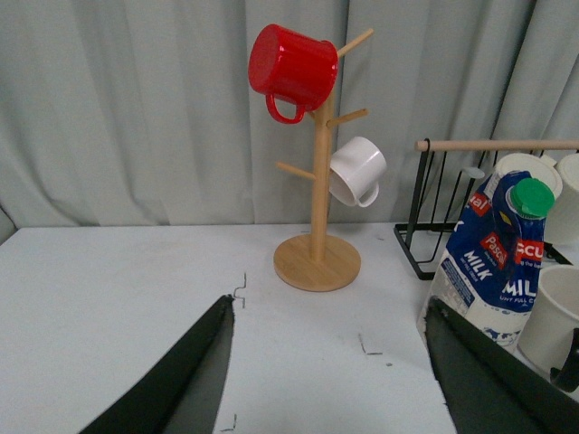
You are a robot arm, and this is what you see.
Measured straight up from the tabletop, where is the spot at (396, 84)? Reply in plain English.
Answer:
It's 23.8 cm up.
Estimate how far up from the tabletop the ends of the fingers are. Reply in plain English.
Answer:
I'd estimate 25.2 cm.
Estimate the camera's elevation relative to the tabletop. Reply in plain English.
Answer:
The camera is at 32.2 cm.
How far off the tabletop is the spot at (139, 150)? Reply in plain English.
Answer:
Its height is 14.7 cm.
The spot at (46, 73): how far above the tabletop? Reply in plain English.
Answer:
It's 25.7 cm up.
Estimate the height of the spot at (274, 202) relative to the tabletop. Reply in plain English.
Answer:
It's 5.4 cm up.
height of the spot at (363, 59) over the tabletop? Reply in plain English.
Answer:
It's 26.9 cm up.
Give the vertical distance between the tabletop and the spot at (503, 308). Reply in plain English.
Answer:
Its height is 11.1 cm.
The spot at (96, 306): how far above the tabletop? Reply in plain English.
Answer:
Its height is 0.0 cm.
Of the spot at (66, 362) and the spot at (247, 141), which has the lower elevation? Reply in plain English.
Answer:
The spot at (66, 362) is lower.
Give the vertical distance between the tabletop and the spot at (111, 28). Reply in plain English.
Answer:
Its height is 30.6 cm.
